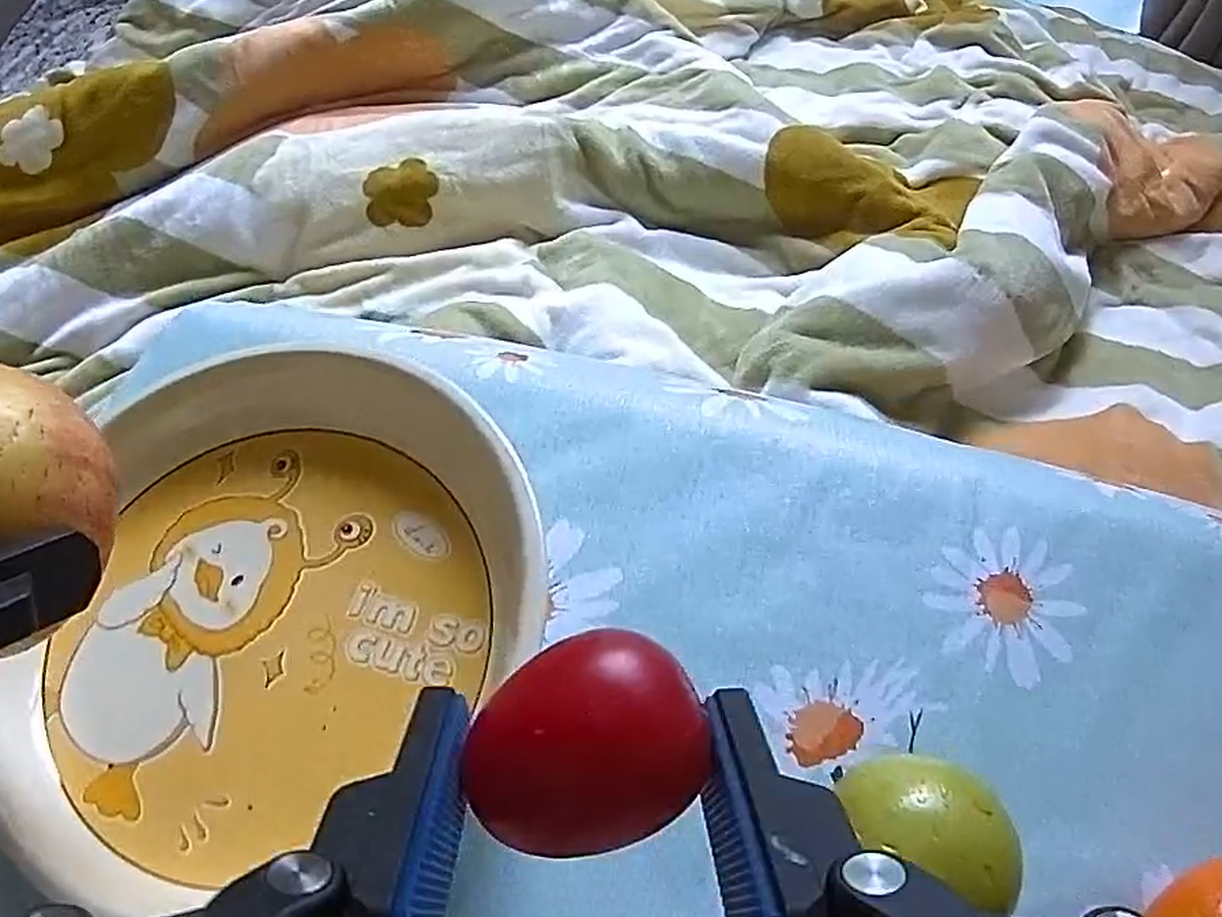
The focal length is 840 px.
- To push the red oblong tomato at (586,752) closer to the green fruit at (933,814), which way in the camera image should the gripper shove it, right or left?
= right
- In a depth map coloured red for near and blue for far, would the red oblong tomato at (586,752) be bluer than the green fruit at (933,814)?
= no
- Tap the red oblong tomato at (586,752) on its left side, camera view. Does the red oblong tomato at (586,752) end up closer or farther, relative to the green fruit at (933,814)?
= closer
